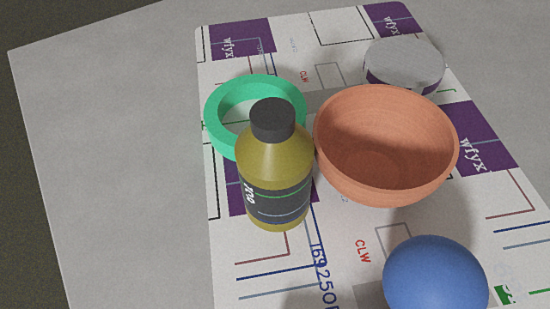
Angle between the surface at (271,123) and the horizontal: 0 deg
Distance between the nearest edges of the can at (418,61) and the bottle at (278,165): 13.6 centimetres
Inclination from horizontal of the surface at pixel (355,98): 85 deg
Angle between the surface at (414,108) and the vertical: 7 deg
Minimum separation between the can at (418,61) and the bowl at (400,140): 4.0 centimetres
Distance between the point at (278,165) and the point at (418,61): 23.3 centimetres
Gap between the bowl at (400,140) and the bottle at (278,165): 0.6 centimetres
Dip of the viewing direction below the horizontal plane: 53 deg
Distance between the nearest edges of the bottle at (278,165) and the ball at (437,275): 7.4 centimetres
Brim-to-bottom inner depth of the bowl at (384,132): 5.7 centimetres
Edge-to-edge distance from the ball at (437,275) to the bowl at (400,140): 2.5 centimetres
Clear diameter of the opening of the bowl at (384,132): 10.8 centimetres
